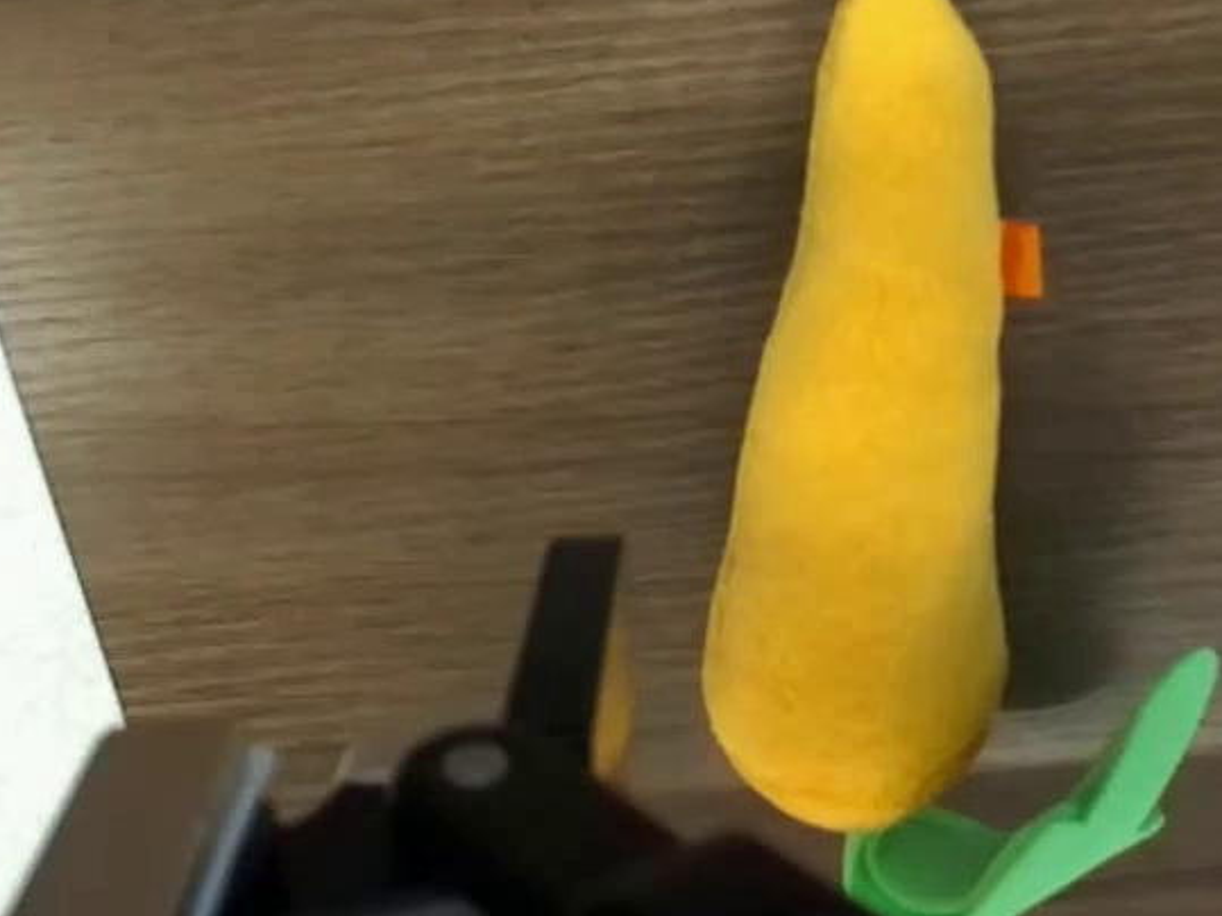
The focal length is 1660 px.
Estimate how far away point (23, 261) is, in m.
0.25
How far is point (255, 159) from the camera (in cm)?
23.7
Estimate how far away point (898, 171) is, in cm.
19.5
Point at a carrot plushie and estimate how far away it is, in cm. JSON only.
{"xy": [876, 436], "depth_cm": 19.1}
